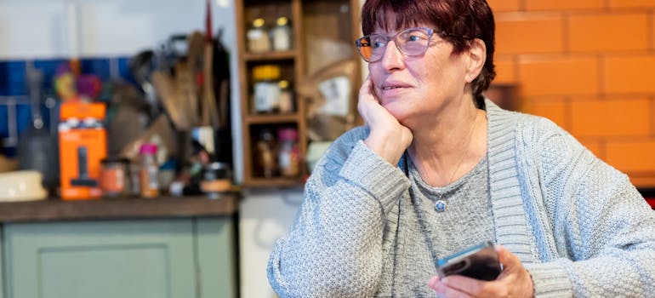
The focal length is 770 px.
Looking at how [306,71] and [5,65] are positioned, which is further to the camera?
[5,65]

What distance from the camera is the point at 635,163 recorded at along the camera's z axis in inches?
93.5

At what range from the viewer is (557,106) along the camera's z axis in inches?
93.4

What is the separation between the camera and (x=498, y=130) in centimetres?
139

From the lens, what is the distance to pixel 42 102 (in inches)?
113

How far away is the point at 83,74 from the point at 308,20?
97cm

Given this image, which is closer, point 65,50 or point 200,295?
point 200,295

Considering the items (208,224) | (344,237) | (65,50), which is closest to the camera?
(344,237)

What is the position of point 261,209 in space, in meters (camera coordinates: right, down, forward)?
(-0.20, 0.18, 2.36)

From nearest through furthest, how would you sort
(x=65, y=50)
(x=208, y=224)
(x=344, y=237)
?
1. (x=344, y=237)
2. (x=208, y=224)
3. (x=65, y=50)

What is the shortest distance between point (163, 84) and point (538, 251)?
1.57 m

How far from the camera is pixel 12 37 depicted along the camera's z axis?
9.62 feet

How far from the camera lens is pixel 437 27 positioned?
132 cm

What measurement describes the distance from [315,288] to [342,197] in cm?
15

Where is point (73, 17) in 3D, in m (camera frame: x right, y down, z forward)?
(-0.94, -0.49, 2.87)

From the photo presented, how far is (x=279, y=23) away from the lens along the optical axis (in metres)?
2.35

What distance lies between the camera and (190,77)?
254cm

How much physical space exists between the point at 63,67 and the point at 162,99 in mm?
521

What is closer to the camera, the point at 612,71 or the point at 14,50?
the point at 612,71

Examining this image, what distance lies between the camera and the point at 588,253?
49.8 inches

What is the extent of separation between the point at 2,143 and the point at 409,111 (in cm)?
209

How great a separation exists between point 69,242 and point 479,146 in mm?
1405

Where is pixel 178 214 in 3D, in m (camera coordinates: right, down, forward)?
(-0.43, 0.19, 2.24)
